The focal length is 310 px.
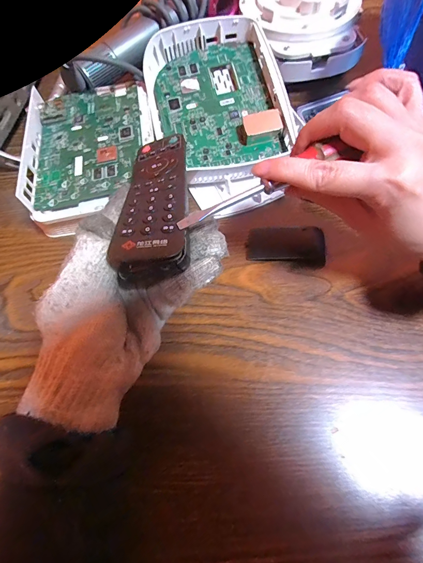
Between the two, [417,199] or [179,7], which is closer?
[417,199]

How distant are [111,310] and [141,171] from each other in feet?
0.41

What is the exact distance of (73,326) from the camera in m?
0.17

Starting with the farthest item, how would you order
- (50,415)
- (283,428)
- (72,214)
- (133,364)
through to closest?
(72,214) > (283,428) > (133,364) > (50,415)

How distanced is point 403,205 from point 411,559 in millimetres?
216

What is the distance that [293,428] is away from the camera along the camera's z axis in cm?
22.6

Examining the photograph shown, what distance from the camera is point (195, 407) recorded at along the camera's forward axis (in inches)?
9.22

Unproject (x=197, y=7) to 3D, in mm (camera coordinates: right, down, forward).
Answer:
(-17, -330, 370)

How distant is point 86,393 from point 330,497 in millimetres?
175

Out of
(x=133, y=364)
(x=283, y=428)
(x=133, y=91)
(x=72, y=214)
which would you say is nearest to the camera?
(x=133, y=364)

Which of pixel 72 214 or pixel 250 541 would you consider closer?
pixel 250 541

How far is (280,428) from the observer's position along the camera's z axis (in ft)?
0.74

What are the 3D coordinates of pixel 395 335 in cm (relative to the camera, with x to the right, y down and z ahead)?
(15.0, 4.4, 25.0)

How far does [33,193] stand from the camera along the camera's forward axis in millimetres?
284

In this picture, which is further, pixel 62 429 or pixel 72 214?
pixel 72 214

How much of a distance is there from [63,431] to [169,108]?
0.32 meters

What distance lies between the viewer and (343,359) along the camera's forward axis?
244 mm

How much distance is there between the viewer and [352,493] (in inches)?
8.17

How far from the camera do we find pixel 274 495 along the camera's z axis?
0.686ft

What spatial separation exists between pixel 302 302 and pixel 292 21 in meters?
0.31

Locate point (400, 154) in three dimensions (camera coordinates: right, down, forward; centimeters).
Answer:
(10.1, -6.8, 16.4)

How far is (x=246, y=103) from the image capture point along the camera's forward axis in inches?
12.89

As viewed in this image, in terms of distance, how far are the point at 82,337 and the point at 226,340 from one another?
12.1cm
